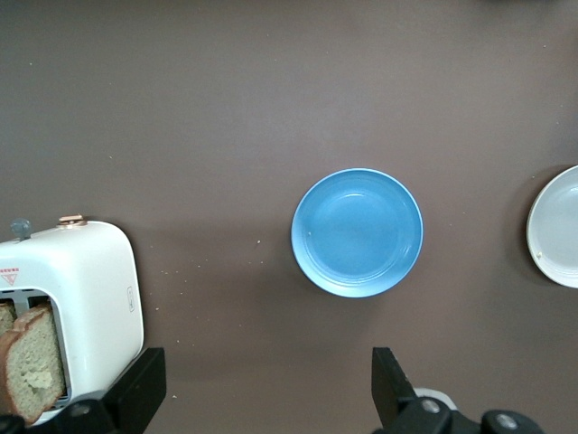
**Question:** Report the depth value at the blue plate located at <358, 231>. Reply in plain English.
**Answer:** Somewhere near 21.3 in.

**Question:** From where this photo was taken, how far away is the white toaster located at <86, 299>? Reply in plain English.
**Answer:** It's roughly 16.1 in from the lens.

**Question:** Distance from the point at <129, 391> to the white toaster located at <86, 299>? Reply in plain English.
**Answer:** About 13.8 in.

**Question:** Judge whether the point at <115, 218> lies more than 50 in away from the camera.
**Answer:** no

